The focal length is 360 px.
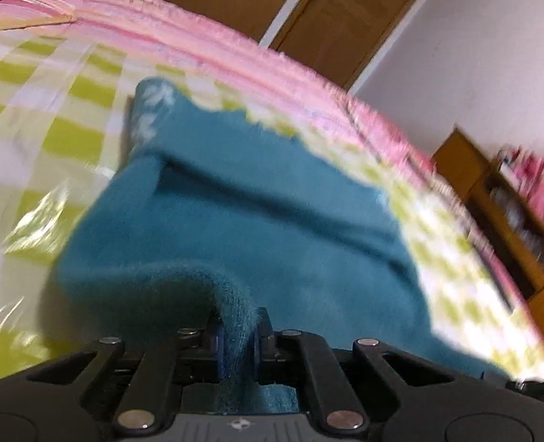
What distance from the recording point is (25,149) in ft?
0.804

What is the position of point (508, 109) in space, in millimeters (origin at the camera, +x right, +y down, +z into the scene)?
(1606, -748, 1912)

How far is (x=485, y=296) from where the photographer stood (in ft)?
2.246

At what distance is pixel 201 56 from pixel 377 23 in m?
2.825

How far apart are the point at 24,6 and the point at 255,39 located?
199.9cm

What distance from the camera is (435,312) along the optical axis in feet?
1.579

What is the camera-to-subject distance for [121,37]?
602 millimetres

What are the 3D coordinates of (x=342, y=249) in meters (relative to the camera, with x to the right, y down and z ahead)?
(0.084, 0.033, 0.415)

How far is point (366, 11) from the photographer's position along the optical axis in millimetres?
2744

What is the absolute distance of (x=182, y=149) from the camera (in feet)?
1.026

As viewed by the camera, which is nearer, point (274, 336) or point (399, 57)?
point (274, 336)

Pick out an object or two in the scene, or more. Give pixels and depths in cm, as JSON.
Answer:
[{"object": "teal garment", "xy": [237, 206], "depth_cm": 34.4}]

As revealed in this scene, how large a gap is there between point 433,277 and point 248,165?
38.2 centimetres

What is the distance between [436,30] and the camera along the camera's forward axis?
2.566 metres

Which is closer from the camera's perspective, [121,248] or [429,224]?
[121,248]

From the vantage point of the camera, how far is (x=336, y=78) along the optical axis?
3210 millimetres

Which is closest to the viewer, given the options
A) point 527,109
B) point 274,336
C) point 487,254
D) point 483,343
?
point 274,336

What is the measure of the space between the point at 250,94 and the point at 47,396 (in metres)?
0.702
